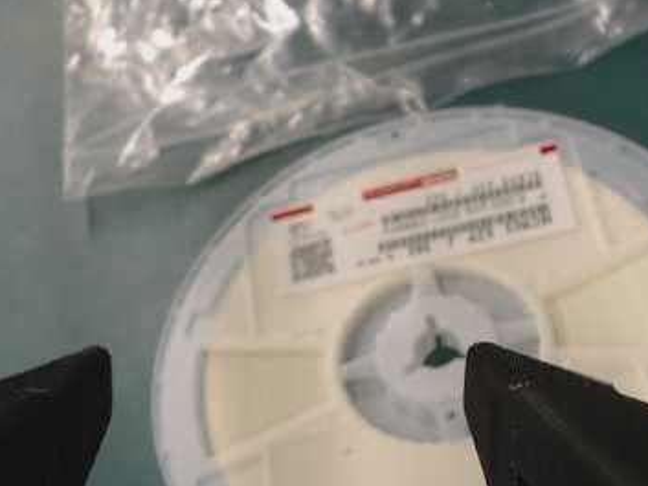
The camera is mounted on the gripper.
What depth would a depth sensor at the camera report for the spot at (210, 233), in cm? 39.7 cm
What's the camera's distance to the spot at (322, 21), in cm? 43.2 cm
Can you tell how far the spot at (474, 285) is from the camera, in cm? 35.1 cm
Let me know the depth of the spot at (516, 294). Use cm. 34.6 cm
